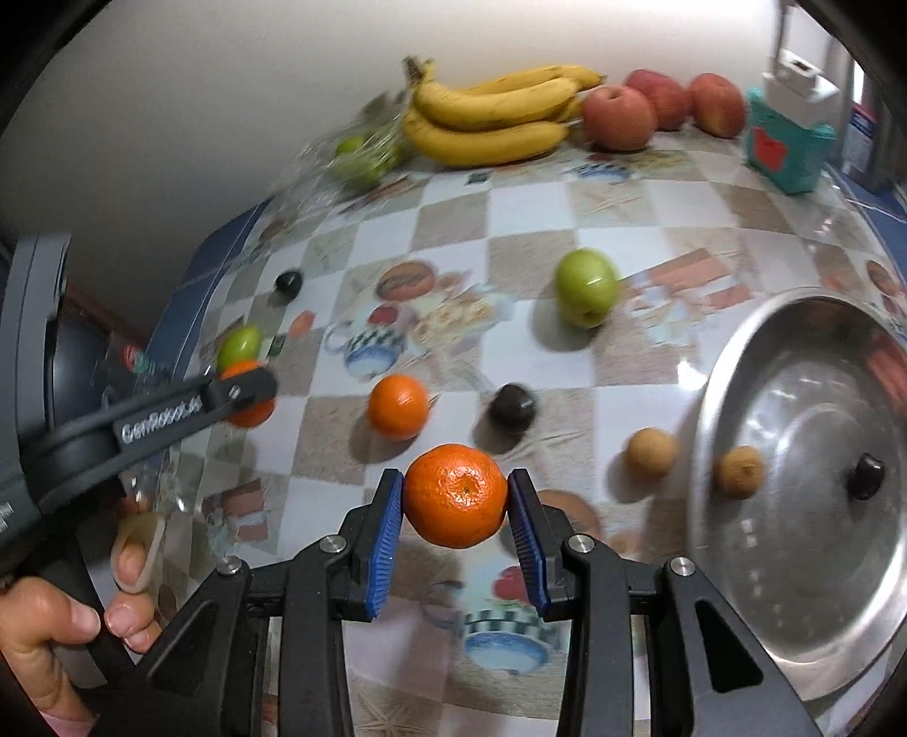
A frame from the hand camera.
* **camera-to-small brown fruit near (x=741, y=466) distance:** 11.6 centimeters
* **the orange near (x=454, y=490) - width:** 3.4 centimeters
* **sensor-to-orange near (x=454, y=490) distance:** 10.6 centimeters
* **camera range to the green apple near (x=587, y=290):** 16.7 centimeters
